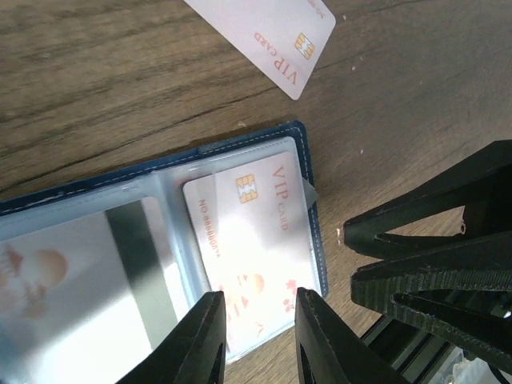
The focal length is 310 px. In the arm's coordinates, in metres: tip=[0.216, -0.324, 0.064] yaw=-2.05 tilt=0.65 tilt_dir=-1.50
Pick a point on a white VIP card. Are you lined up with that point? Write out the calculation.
White VIP card: pixel (282, 35)
Where the gripper would land, going straight down: (204, 268)
Gap right in the image ~ 0.047 m
Gap up in the image ~ 0.104 m
Image right, in the arm's axes = (cos(yaw), sin(yaw)) = (cos(-2.05), sin(-2.05)) = (-0.461, -0.887)
Image up, in the arm's axes = (-sin(yaw), cos(yaw)) = (0.887, -0.461)
Move = gap right * image right + gap up * image up = 0.047 * (-0.461, -0.887) + 0.104 * (0.887, -0.461) = (0.071, -0.090) m
Goal = tip + move = (0.216, -0.324) + (0.071, -0.090) = (0.287, -0.414) m
Length of the move = sqrt(0.071**2 + (-0.090)**2) = 0.115 m
Lined up (within 0.02 m)? 0.115 >= 0.02, so no
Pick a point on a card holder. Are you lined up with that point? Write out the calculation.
Card holder: pixel (110, 254)
Where the gripper would land, going straight down: (204, 268)
Gap right in the image ~ -0.036 m
Gap up in the image ~ 0.012 m
Image right, in the arm's axes = (cos(yaw), sin(yaw)) = (cos(-2.05), sin(-2.05)) = (-0.461, -0.887)
Image up, in the arm's axes = (-sin(yaw), cos(yaw)) = (0.887, -0.461)
Move = gap right * image right + gap up * image up = -0.036 * (-0.461, -0.887) + 0.012 * (0.887, -0.461) = (0.027, 0.026) m
Goal = tip + move = (0.216, -0.324) + (0.027, 0.026) = (0.243, -0.298) m
Length of the move = sqrt(0.027**2 + 0.026**2) = 0.037 m
Lined up (within 0.02 m)? 0.037 >= 0.02, so no
